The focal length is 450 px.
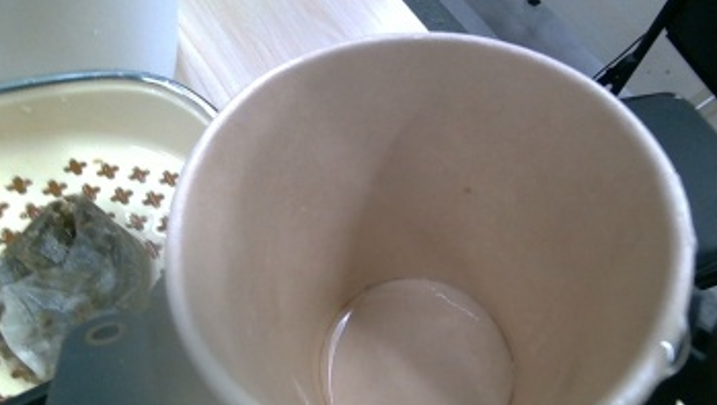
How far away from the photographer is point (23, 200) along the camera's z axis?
15.7cm

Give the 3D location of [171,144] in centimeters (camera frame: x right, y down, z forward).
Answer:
(-7.4, -2.3, 17.8)

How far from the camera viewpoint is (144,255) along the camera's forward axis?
15.6 cm

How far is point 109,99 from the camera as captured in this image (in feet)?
0.544

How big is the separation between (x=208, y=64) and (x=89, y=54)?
0.143 metres

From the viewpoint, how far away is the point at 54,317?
0.129 metres

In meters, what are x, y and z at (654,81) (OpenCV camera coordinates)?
(0.852, -0.349, 1.280)

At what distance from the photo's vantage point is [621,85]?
925 mm

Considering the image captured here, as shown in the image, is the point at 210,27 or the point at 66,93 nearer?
the point at 66,93

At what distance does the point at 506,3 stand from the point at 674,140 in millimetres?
1213

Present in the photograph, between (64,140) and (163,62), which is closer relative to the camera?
(64,140)

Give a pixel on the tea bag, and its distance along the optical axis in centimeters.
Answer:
(54, 274), 13.7 centimeters

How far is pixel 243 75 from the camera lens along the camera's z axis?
35.6 cm

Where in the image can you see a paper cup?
(440, 243)

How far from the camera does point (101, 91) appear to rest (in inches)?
6.43

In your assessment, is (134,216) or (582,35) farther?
(582,35)

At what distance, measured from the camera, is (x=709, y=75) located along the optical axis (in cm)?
72.0

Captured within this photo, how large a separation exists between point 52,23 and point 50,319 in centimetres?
13.5

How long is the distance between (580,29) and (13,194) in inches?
64.11
